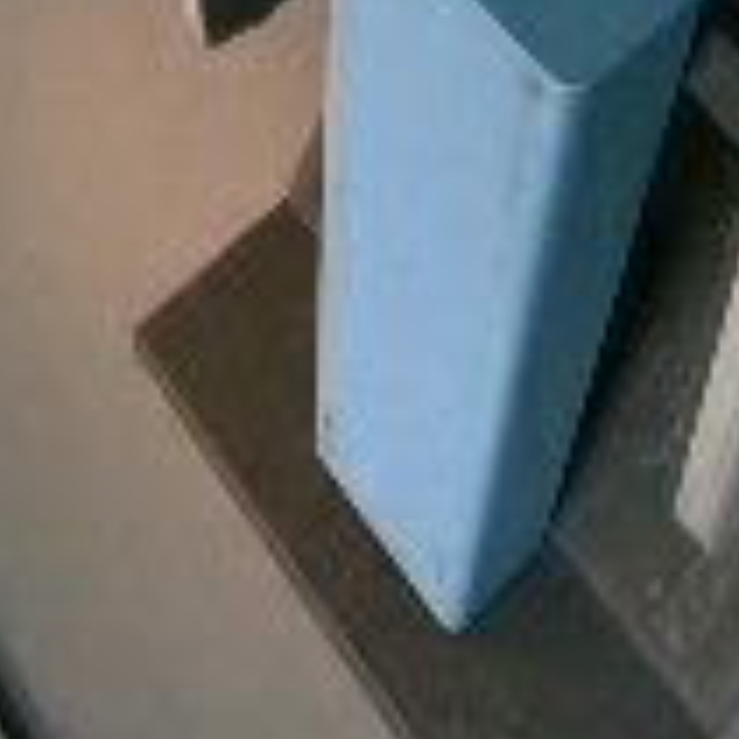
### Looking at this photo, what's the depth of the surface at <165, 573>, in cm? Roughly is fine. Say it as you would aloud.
Twenty-eight centimetres

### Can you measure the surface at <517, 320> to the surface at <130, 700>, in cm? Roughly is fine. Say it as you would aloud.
Eighteen centimetres

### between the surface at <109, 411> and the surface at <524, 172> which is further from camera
The surface at <109, 411>

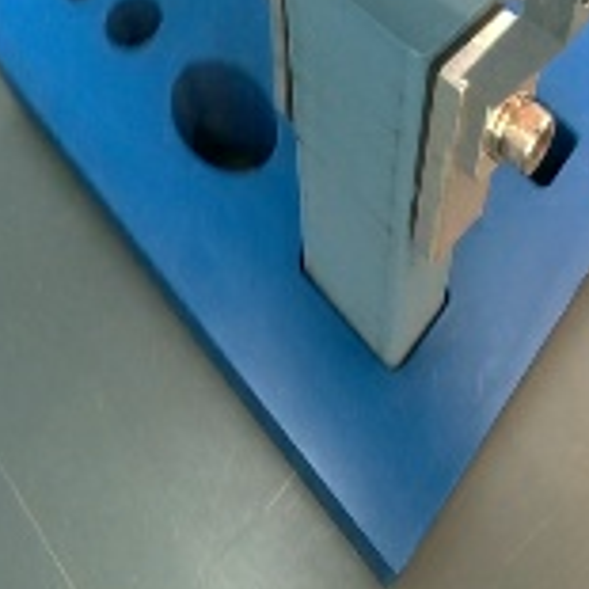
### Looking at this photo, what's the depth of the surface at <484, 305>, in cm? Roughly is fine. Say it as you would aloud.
Eighteen centimetres

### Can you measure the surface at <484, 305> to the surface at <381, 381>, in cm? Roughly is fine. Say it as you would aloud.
Four centimetres

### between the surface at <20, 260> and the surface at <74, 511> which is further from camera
The surface at <20, 260>

